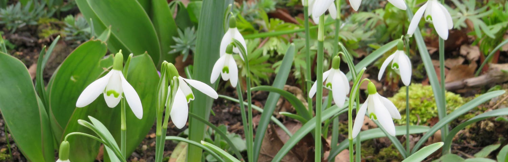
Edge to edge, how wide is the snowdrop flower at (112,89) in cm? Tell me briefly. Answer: Roughly 2.8 centimetres.
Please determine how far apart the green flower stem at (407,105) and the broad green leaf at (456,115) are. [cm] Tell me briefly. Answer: Close to 3.1 centimetres.
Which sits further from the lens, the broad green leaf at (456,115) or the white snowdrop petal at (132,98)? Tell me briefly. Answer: The broad green leaf is further away.
